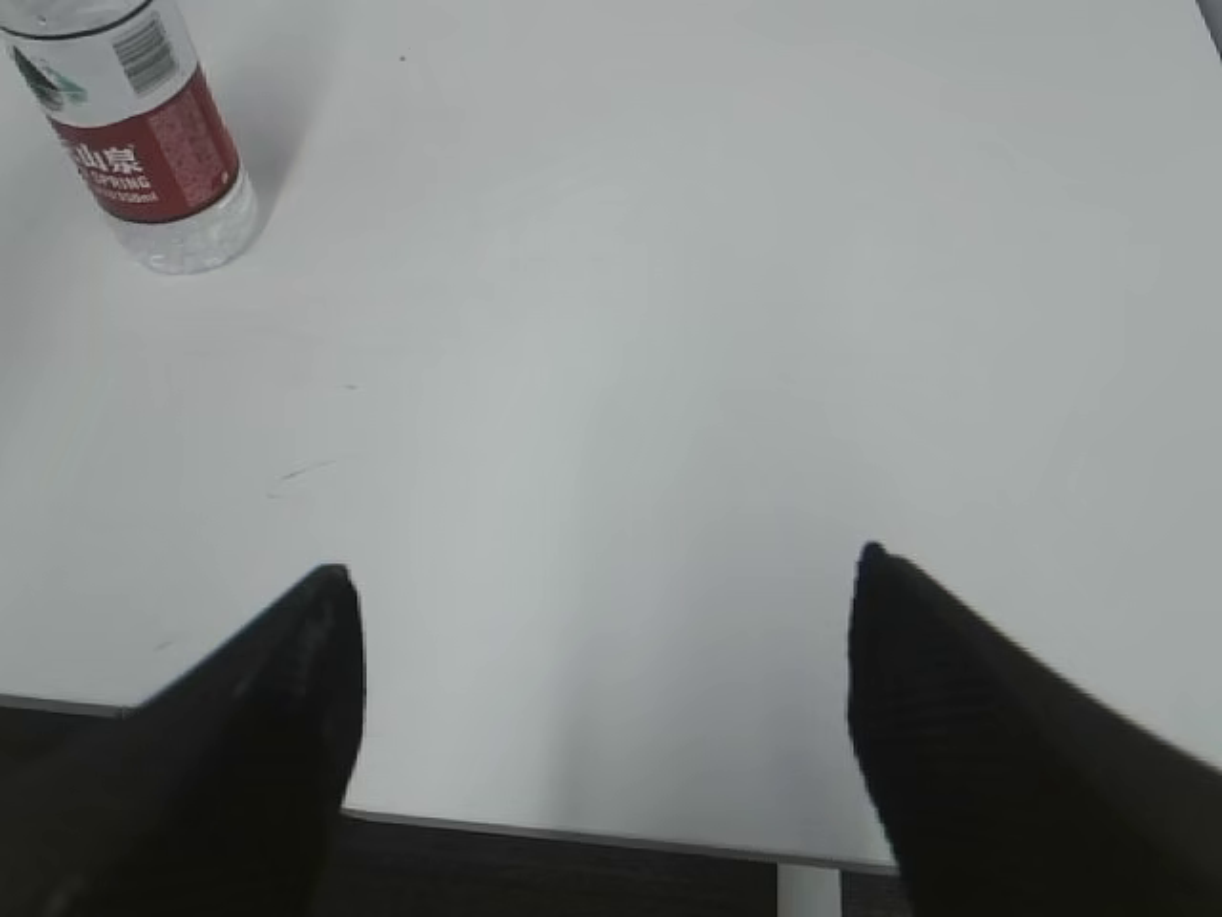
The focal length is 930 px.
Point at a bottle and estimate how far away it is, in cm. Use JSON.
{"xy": [144, 132], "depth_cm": 36.0}
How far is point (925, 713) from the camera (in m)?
0.097
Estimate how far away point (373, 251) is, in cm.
43.8
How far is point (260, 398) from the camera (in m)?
0.393
